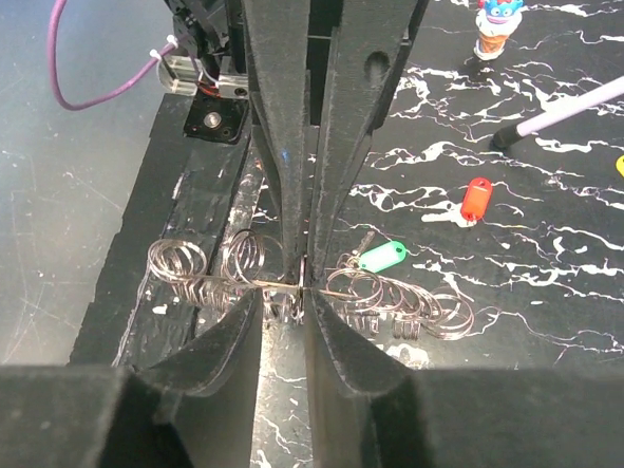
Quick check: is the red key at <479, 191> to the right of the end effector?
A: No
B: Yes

B

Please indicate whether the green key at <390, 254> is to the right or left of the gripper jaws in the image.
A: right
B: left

A

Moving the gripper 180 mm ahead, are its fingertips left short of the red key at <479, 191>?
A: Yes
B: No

A

